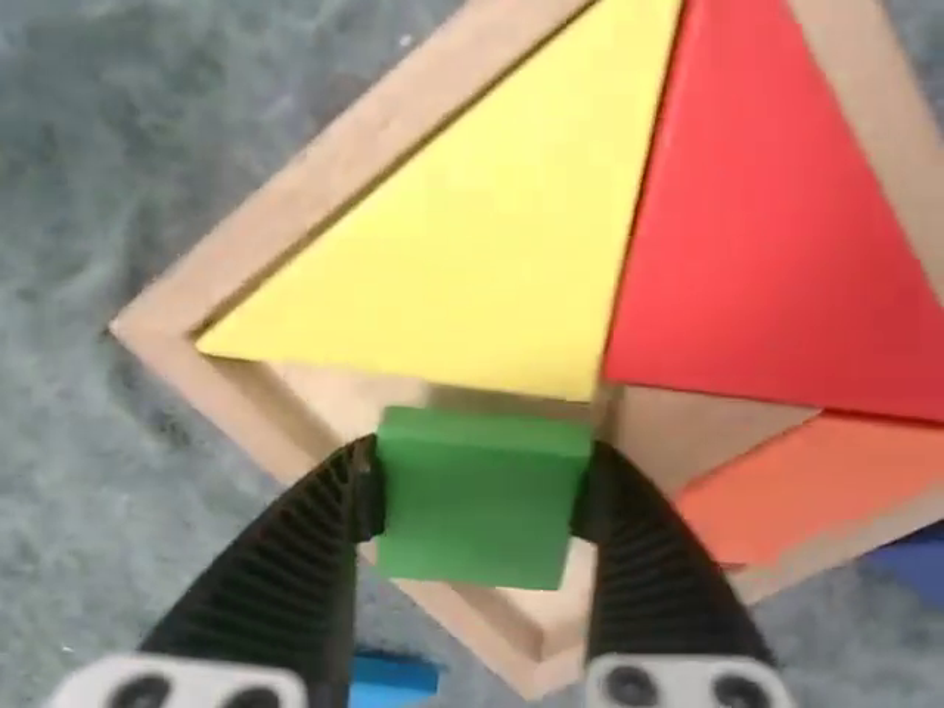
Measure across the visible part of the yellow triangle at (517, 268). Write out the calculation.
True span ≈ 4.9 cm
Edge pixels: (418, 151), (599, 365)
Span in pixels = √((599 - 418)² + (365 - 151)²) = 280 px
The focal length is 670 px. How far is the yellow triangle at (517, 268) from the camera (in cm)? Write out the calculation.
Depth = focal length · true span / span in pixels = 670 · 4.9 / 280 = 11.7 cm
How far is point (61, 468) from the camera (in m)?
0.144
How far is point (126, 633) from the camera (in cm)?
16.7
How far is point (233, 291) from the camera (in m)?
0.116
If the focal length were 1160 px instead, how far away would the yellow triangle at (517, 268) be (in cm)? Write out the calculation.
Depth = focal length · true span / span in pixels = 1160 · 4.9 / 280 = 20.3 cm
